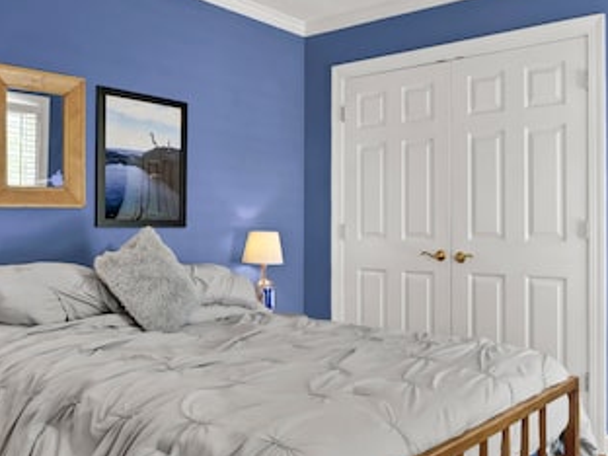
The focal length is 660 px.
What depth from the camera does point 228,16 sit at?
427 centimetres

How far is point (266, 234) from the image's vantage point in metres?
4.08

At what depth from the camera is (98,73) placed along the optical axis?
3565 mm

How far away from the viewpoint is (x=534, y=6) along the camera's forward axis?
360 cm

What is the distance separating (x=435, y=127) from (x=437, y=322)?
1206 mm

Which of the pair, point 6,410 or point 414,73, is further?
point 414,73

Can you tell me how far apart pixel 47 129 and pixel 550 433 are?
264cm

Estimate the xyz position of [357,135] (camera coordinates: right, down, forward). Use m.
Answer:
(0.37, -0.63, 4.47)

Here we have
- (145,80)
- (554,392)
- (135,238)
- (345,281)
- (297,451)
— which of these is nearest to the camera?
(297,451)

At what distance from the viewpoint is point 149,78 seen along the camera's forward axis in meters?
3.81

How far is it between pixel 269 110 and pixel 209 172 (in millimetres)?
710

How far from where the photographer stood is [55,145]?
3.36 meters

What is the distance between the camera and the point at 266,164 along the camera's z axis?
450 centimetres

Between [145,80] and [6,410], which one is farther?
[145,80]

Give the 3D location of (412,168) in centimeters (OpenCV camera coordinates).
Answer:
(70, -38, 416)

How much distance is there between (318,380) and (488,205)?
2.13m

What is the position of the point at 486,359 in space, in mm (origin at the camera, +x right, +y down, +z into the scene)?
(649, 467, 2281)

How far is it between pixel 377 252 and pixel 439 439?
8.63 ft

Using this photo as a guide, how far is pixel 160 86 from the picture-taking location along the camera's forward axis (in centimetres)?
386

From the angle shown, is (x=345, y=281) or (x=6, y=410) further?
(x=345, y=281)

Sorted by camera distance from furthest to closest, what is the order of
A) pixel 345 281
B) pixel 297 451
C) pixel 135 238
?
pixel 345 281 → pixel 135 238 → pixel 297 451

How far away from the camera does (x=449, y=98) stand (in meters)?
3.96

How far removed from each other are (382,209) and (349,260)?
0.44 metres
